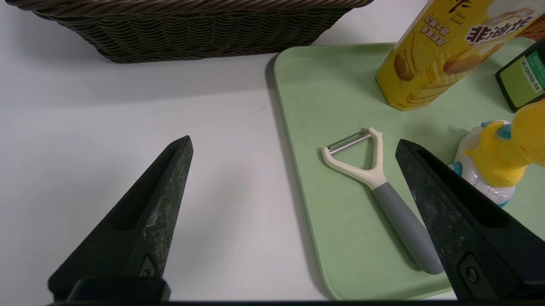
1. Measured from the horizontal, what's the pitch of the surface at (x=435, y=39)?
87°
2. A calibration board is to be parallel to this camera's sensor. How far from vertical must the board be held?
65°
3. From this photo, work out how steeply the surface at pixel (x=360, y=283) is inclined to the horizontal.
1°
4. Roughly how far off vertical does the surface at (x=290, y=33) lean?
21°
